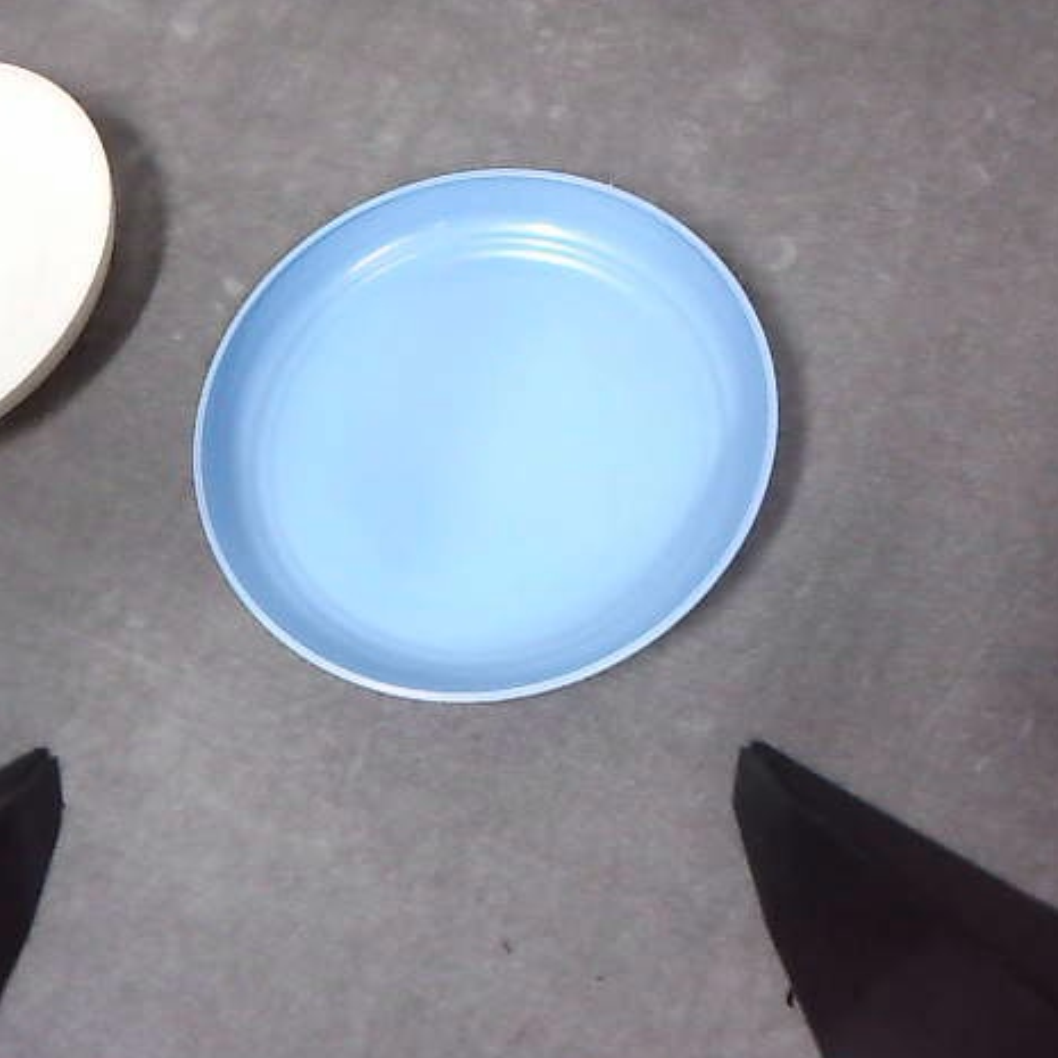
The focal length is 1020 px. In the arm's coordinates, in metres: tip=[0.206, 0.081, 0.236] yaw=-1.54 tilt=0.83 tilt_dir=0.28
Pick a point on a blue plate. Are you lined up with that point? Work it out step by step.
Blue plate: pixel (488, 412)
Going straight down, the gripper lands at: (578, 919)
Offset right in the image ≈ -0.021 m
Offset up in the image ≈ 0.173 m
Image right, in the arm's axes = (cos(yaw), sin(yaw)) = (cos(-1.54), sin(-1.54)) = (0.031, -1.000)
Image up, in the arm's axes = (-sin(yaw), cos(yaw)) = (1.000, 0.031)
Move = offset right × image right + offset up × image up = -0.021 × (0.031, -1.000) + 0.173 × (1.000, 0.031) = (0.172, 0.026) m
New position = tip + move = (0.206, 0.081) + (0.172, 0.026) = (0.378, 0.107) m
Length of the move = √(0.172² + 0.026²) = 0.174 m
Lined up (within 0.02 m)? 0.174 ≥ 0.02, so no
